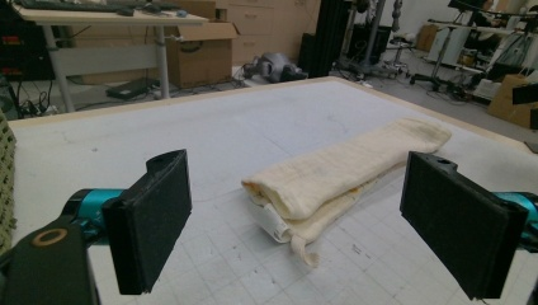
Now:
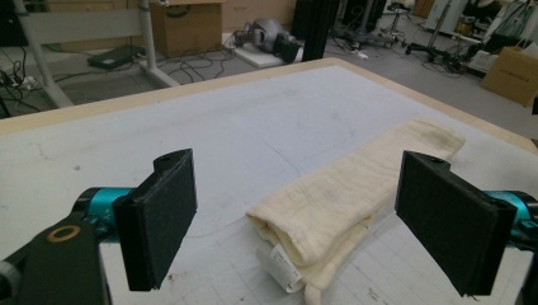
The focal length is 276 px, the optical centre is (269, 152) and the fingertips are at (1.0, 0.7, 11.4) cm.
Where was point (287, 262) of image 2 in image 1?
[276, 216]
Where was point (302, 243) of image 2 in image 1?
[290, 200]
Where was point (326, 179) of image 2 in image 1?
[317, 159]
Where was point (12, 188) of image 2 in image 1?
[39, 162]
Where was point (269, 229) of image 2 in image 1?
[262, 195]
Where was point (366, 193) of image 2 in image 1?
[352, 169]
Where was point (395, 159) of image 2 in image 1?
[382, 146]
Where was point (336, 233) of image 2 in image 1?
[323, 196]
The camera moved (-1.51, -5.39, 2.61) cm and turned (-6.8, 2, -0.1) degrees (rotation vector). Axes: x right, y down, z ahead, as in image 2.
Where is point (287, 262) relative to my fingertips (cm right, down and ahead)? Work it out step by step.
Same point in image 1: (276, 216)
Lens distortion: small
With the camera's turn undone = (276, 216) rotated by (6.8, -2, 0.1) degrees = (266, 182)
Parallax in y = 182 - 262 = -80 px
Pixels from centre = 182 - 152 = 30 px
Depth = (focal length * move down - pixels from centre * move ahead) / parallax = (276 * (-5.39) - 30 * 2.61) / (-80) = (-1487.64 - 78.3) / (-80) = -1565.94 / (-80) = 19.6 cm
Right of the camera = (x - centre x) * depth / focal length = (287 - 269) * 19.6 / 276 = 1.3 cm
Down from the camera = (y - centre y) * depth / focal length = (262 - 152) * 19.6 / 276 = 7.8 cm
From the fingertips = (right, down, depth) - fingertips = (1.3, 7.8, 19.6) - (1.0, 0.7, 11.4) = (0.3, 7.1, 8.2) cm
Between the fingers? no
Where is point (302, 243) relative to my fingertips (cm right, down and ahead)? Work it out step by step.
Same point in image 1: (290, 200)
Lens distortion: small
With the camera's turn undone = (290, 200) rotated by (6.8, -2, 0.1) degrees = (280, 167)
Parallax in y = 167 - 243 = -76 px
Pixels from centre = 167 - 152 = 15 px
Depth = (focal length * move down - pixels from centre * move ahead) / parallax = (276 * (-5.39) - 15 * 2.61) / (-76) = (-1487.64 - 39.15) / (-76) = -1526.79 / (-76) = 20.1 cm
Right of the camera = (x - centre x) * depth / focal length = (302 - 269) * 20.1 / 276 = 2.4 cm
Down from the camera = (y - centre y) * depth / focal length = (243 - 152) * 20.1 / 276 = 6.6 cm
From the fingertips = (right, down, depth) - fingertips = (2.4, 6.6, 20.1) - (1.0, 0.7, 11.4) = (1.4, 5.9, 8.7) cm
Between the fingers? no
